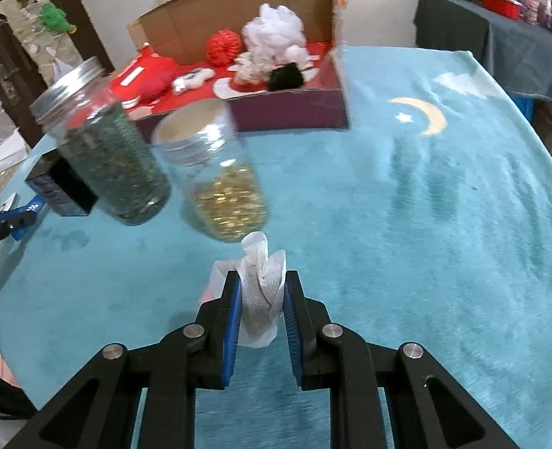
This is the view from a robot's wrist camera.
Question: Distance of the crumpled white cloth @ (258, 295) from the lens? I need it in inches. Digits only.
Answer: 4.7

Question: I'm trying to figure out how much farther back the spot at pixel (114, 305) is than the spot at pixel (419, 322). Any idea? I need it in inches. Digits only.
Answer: 1.7

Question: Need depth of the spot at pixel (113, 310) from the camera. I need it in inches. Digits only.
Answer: 6.0

